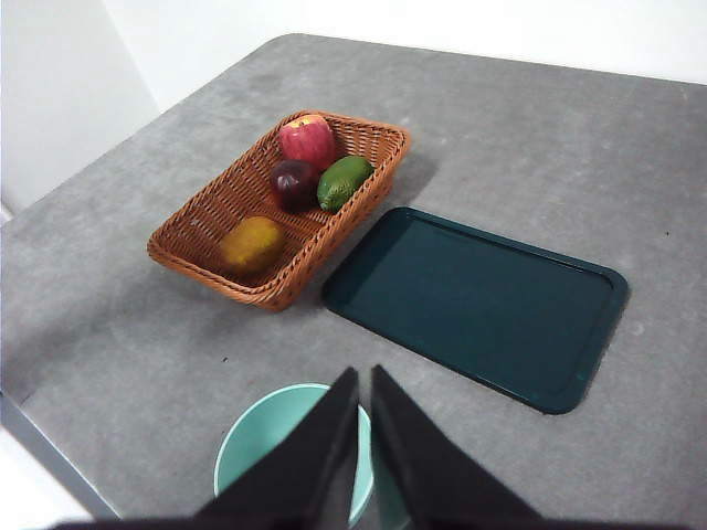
- depth at the golden oval fruit located at (251, 244) (centimeters): 52.6
- dist the golden oval fruit located at (251, 244) to the red apple located at (308, 139) (centimeters): 16.3
- viewer distance to the purple fruit located at (293, 179) (centimeters): 57.3
